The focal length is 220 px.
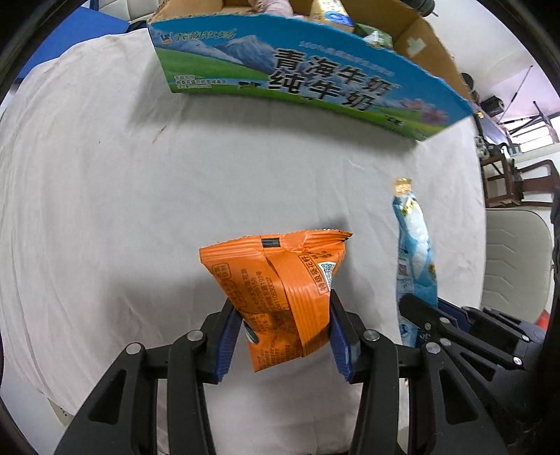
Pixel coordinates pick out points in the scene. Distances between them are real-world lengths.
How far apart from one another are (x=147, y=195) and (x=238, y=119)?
0.362 feet

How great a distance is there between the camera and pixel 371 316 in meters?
0.20

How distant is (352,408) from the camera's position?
0.19 m

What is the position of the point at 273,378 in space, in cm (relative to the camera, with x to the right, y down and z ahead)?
(-0.8, 13.3, 17.2)

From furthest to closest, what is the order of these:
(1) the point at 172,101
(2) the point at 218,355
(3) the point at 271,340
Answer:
(1) the point at 172,101 → (3) the point at 271,340 → (2) the point at 218,355

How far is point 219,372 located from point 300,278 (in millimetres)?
48

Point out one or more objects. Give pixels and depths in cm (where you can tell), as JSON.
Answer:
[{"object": "box", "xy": [333, 13]}, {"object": "white cloth", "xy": [122, 209], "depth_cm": 15.6}, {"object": "orange snack packet", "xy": [280, 280], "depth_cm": 8.4}]

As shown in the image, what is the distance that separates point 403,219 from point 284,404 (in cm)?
20.1

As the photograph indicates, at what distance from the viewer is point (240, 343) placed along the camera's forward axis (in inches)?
6.64

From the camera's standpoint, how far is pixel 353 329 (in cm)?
7.8

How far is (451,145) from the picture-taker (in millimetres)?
242

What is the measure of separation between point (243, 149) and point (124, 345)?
218 millimetres

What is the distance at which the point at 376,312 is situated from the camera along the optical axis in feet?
0.64

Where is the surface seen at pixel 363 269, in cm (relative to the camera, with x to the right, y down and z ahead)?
(7.9, 3.0, 19.7)

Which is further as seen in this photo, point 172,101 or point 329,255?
point 172,101

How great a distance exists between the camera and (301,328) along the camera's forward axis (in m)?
0.09

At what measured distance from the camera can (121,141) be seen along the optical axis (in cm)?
15.7

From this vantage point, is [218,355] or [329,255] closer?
[218,355]
